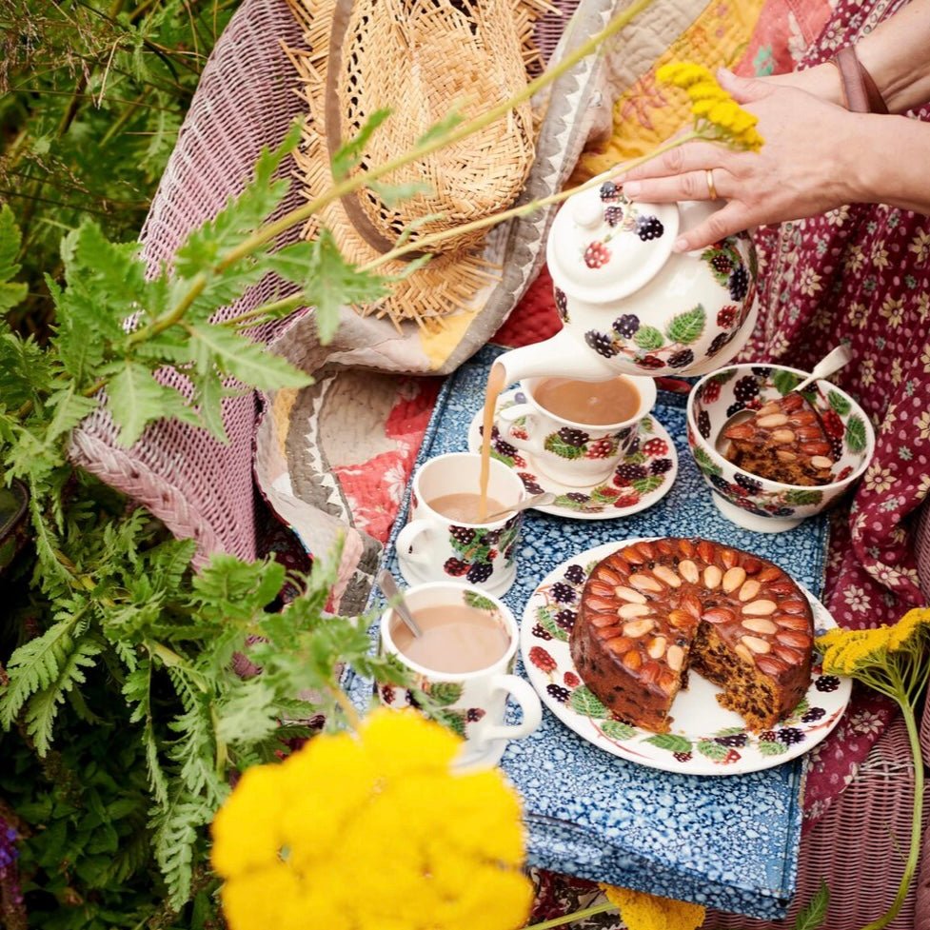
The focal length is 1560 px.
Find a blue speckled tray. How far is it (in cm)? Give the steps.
Location: (612, 789)
Edge pixels: (493, 346), (707, 903)
Apparent span = √((707 − 493)² + (903 − 346)²) = 597 px
Actual span ≈ 41.6 cm
Distance = focal length × actual span / apparent span = 1560 × 41.6 / 597 = 108.7 cm
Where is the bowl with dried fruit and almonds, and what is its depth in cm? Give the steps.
Location: (775, 445)
Edge pixels: (687, 414), (864, 469)
Apparent span = √((864 − 687)² + (469 − 414)²) = 185 px
Actual span ≈ 15.5 cm
Distance = focal length × actual span / apparent span = 1560 × 15.5 / 185 = 130.7 cm
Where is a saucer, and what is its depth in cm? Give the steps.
Location: (603, 495)
Edge pixels: (468, 449), (672, 482)
Apparent span = √((672 − 468)² + (482 − 449)²) = 207 px
Actual span ≈ 17.5 cm
Distance = focal length × actual span / apparent span = 1560 × 17.5 / 207 = 131.9 cm
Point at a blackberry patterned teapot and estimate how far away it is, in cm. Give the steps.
Location: (640, 293)
Edge pixels: (499, 358), (754, 274)
Apparent span = √((754 − 499)² + (358 − 274)²) = 268 px
Actual span ≈ 19.3 cm
Distance = focal length × actual span / apparent span = 1560 × 19.3 / 268 = 112.3 cm
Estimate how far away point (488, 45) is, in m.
1.447
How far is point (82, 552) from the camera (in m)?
1.090
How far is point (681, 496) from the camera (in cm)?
134.2
